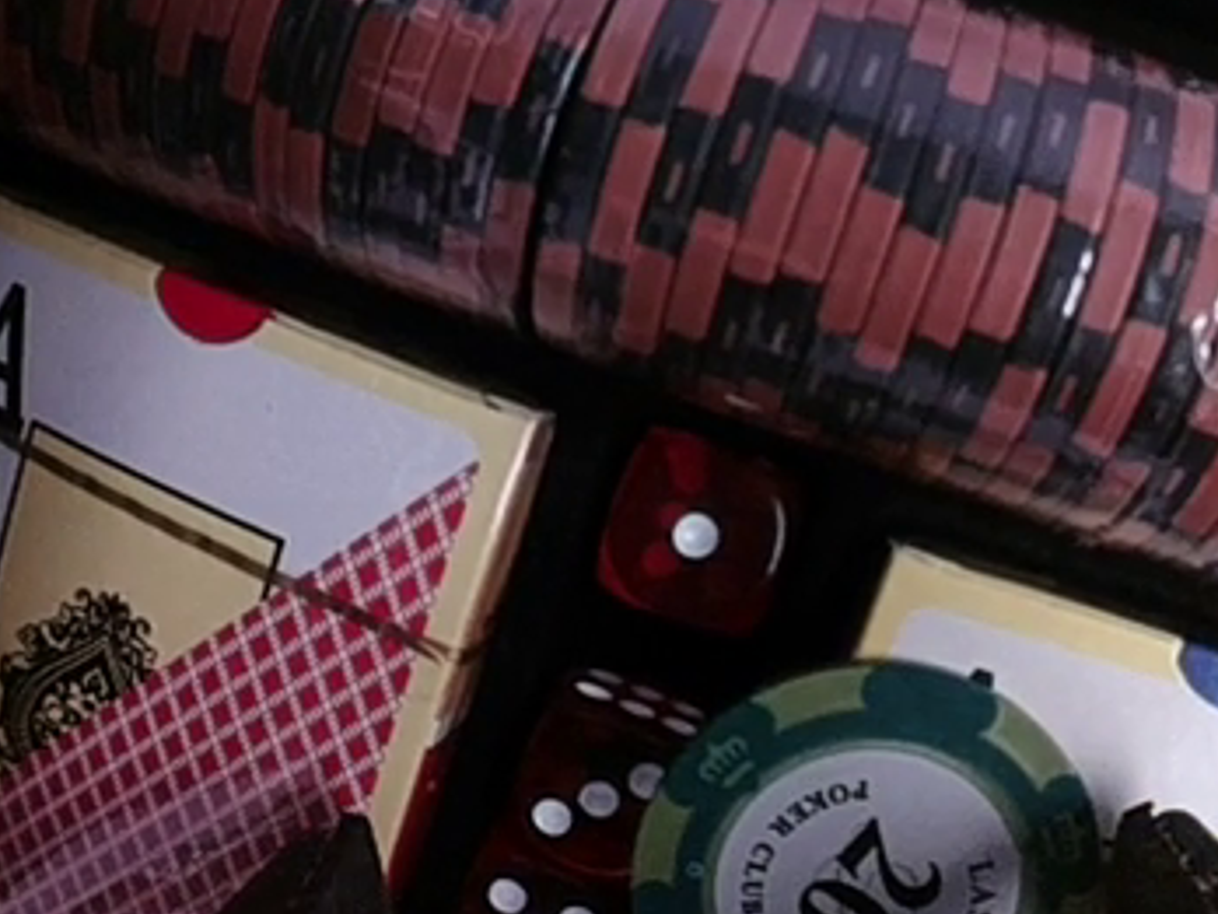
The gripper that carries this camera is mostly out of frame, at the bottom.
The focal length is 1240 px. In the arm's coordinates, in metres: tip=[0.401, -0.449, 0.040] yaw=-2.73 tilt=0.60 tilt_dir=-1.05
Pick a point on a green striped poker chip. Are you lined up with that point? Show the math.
Green striped poker chip: pixel (869, 849)
Spot straight below the gripper: (745, 886)
Gap right in the image: about 0.010 m
Gap up in the image: about 0.003 m
Image right, in the arm's axes = (cos(yaw), sin(yaw)) = (cos(-2.73), sin(-2.73)) = (-0.916, -0.400)
Image up, in the arm's axes = (-sin(yaw), cos(yaw)) = (0.400, -0.916)
Move = gap right * image right + gap up * image up = 0.010 * (-0.916, -0.400) + 0.003 * (0.400, -0.916) = (-0.008, -0.007) m
Target = tip + move = (0.401, -0.449) + (-0.008, -0.007) = (0.393, -0.456) m
Distance to move = sqrt((-0.008)^2 + (-0.007)^2) = 0.011 m
Lined up (within 0.02 m)? 0.011 < 0.02, so yes
